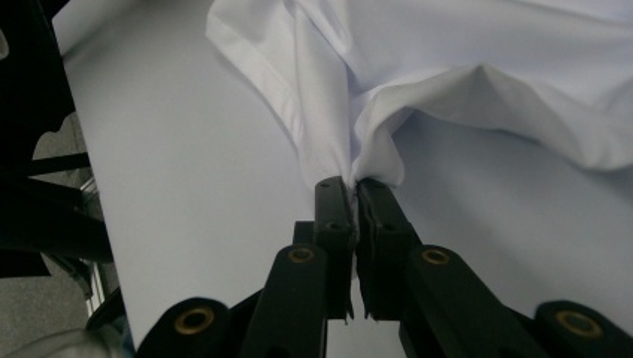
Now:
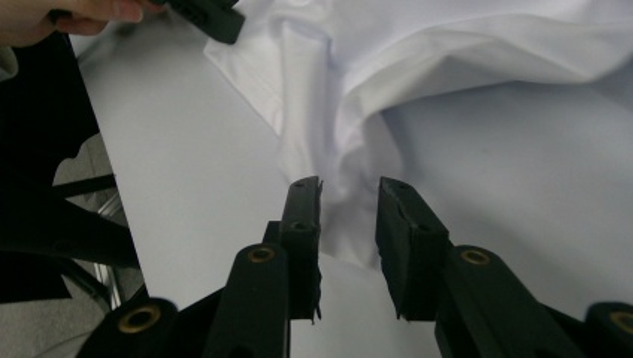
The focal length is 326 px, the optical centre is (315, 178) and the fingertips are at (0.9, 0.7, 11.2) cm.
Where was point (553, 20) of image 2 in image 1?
[570, 98]
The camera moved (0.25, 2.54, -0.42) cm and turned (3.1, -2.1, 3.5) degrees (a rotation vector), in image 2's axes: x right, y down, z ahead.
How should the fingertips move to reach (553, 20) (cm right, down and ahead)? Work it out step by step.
In image 1: (570, 98)
Lens distortion: small
With the camera's turn undone = (570, 98) rotated by (-3.1, 2.1, -3.5) degrees = (581, 98)
Disparity in y = 98 - 20 = 78 px
Pixels from centre = 98 - 178 = -80 px
Depth = (focal length * move down - pixels from centre * move ahead) / disparity = (326 * 2.54 - (-80) * (-0.42)) / 78 = (828.04 - 33.6) / 78 = 794.44 / 78 = 10.2 cm
Right of the camera = (x - centre x) * depth / focal length = (553 - 315) * 10.2 / 326 = 7.4 cm
Down from the camera = (y - centre y) * depth / focal length = (20 - 178) * 10.2 / 326 = -4.9 cm
Offset = (right, down, depth) - fingertips = (7.4, -4.9, 10.2) - (0.9, 0.7, 11.2) = (6.5, -5.6, -1.0) cm
Between the fingers? no
